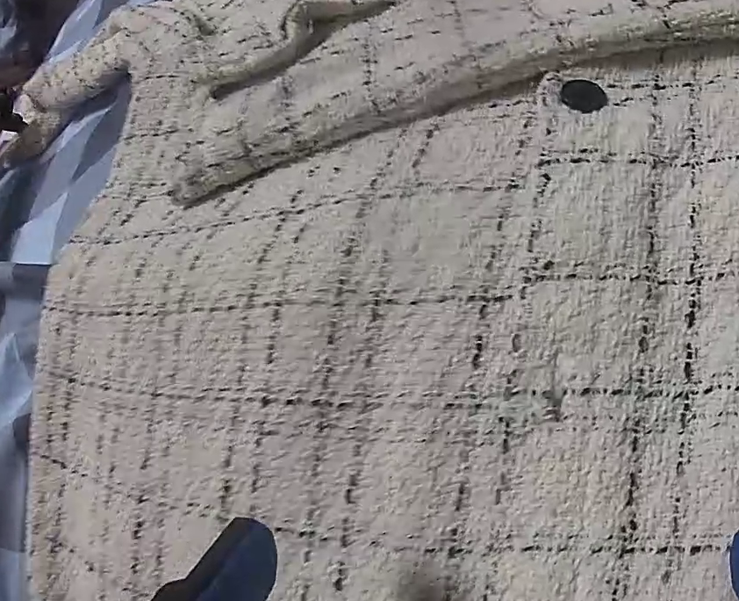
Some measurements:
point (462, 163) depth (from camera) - 156mm
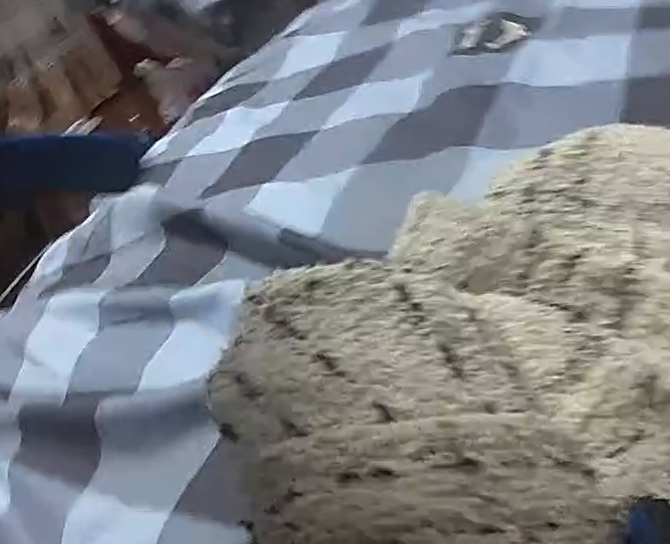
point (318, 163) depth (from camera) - 440mm
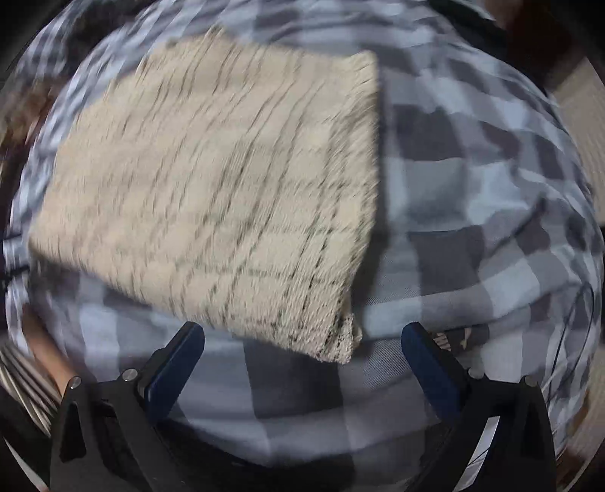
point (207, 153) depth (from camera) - 199mm
